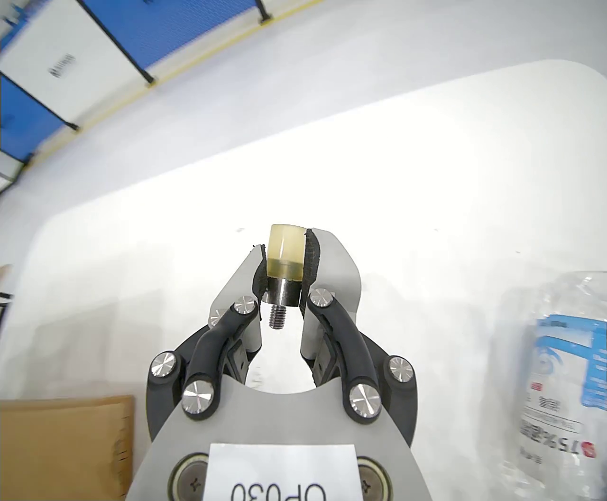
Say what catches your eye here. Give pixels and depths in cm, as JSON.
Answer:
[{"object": "threaded bumper", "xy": [283, 259], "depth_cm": 11.8}]

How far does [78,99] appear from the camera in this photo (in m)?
2.352

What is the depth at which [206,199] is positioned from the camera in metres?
0.333

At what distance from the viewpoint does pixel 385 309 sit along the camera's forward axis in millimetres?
192

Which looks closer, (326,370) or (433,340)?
(326,370)

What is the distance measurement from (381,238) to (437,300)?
0.070 metres

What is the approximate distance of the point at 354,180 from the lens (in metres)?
0.253

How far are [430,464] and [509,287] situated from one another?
14.0cm

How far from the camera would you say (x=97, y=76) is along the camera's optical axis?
2182mm

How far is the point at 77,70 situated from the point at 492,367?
138.02 inches

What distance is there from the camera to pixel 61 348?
32.8 centimetres

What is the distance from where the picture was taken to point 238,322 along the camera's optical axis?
0.081m

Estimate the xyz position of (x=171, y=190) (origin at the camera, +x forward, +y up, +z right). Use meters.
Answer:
(0.372, 0.088, -0.196)

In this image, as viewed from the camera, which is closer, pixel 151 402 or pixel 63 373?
pixel 151 402

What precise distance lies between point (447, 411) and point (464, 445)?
2.3cm

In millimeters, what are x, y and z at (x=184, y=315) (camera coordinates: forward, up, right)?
(268, -83, -126)

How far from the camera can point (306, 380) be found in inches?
7.61

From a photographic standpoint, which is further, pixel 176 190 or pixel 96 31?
pixel 96 31
